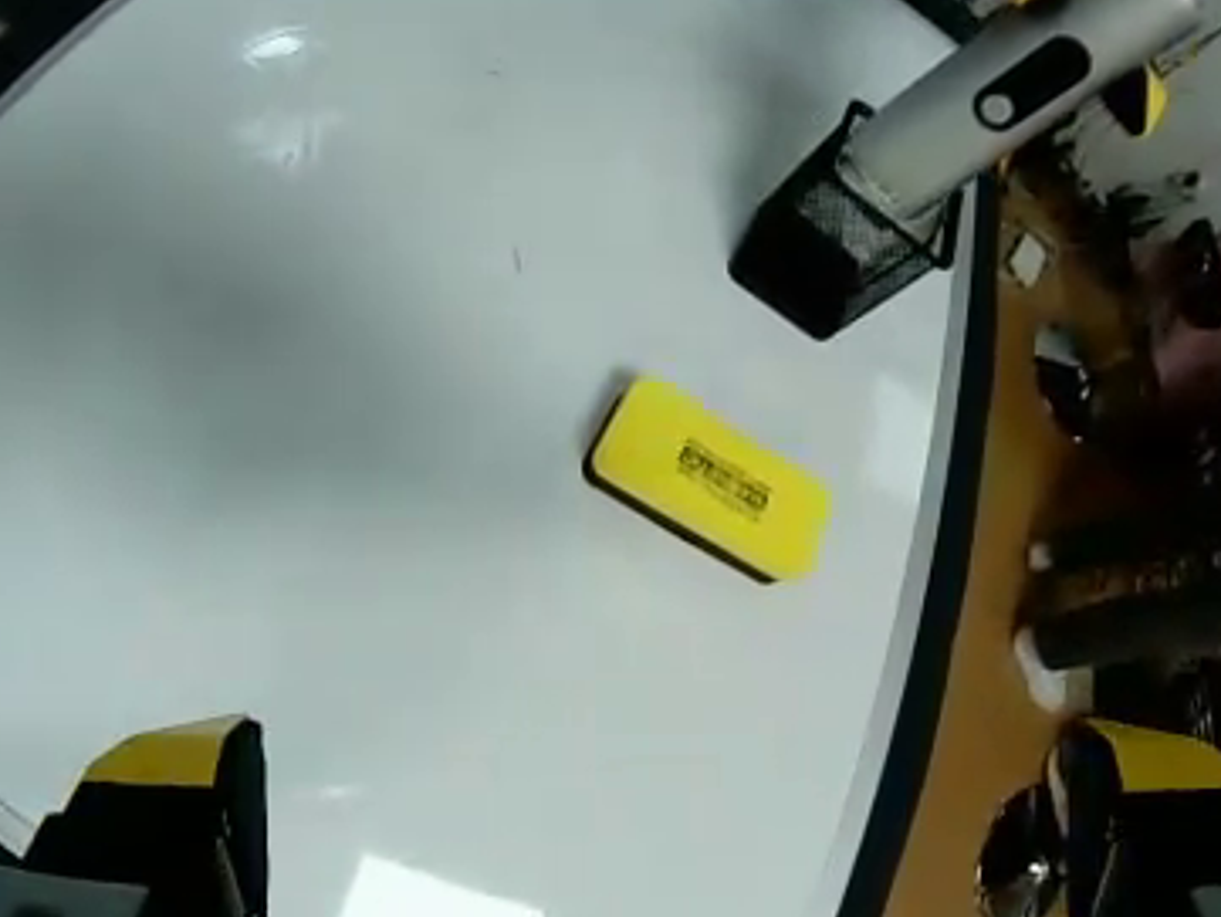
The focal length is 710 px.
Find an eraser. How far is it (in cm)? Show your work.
Pixel: (708, 478)
Edges: (607, 418), (821, 548)
Size in the image = √((821 - 607)² + (548 - 418)²) = 250 px
Physical size ≈ 11.3 cm
Distance from the camera = focal length × physical size / size in the image = 710 × 11.3 / 250 = 32.1 cm
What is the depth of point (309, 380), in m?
0.270
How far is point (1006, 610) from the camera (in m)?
1.483
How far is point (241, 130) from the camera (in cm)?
28.8
